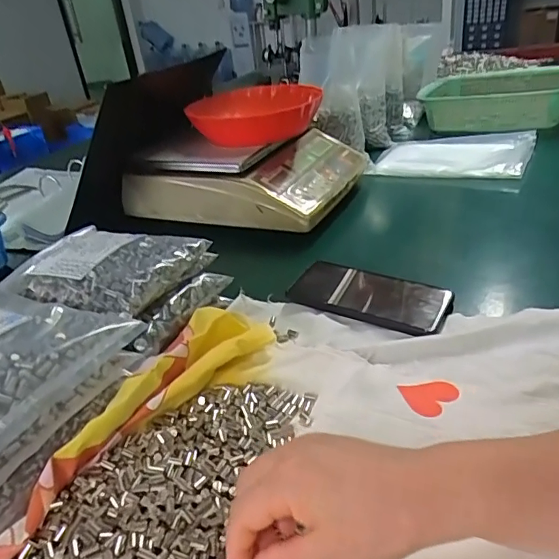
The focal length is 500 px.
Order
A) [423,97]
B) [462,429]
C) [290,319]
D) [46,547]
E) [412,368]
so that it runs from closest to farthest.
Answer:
[46,547]
[462,429]
[412,368]
[290,319]
[423,97]

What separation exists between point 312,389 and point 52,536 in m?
0.215

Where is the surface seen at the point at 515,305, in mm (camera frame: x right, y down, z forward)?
(231, 25, 488)

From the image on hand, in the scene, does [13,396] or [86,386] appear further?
[86,386]

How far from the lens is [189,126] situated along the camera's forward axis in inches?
29.19

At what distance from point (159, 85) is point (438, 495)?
66.2cm

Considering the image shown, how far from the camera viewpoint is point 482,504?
243 mm

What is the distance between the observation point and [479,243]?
618 mm

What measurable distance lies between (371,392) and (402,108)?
2.772ft

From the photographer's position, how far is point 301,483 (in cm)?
25.5

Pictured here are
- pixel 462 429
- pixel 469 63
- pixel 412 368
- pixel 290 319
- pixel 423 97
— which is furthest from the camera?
pixel 469 63

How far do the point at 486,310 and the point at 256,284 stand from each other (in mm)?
376

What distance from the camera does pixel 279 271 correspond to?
0.752m

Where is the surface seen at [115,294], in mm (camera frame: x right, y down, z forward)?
(-142, 13, 433)

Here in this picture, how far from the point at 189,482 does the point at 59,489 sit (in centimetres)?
8.9

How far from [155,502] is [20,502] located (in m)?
0.091

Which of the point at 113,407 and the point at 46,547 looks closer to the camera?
the point at 46,547

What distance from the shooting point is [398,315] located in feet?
1.607

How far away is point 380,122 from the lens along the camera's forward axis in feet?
3.249

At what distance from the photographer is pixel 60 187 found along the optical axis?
2.796 feet

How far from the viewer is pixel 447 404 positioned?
39.5 cm

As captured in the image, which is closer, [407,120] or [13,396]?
[13,396]

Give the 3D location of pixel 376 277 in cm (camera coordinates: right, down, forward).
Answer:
(10.4, -0.3, 53.9)
